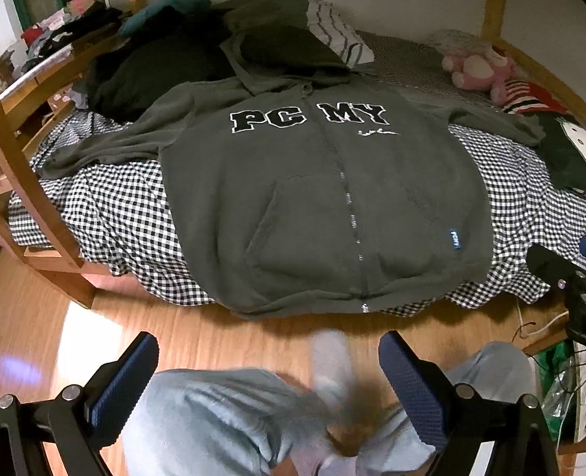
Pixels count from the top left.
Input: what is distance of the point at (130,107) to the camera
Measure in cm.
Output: 51.8 centimeters
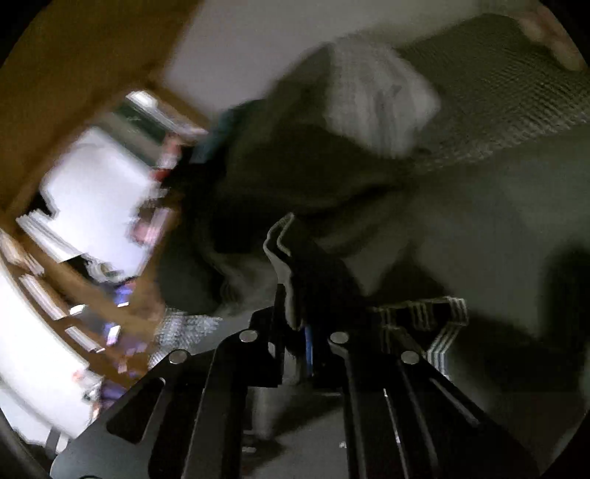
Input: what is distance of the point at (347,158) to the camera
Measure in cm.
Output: 30.7 centimeters
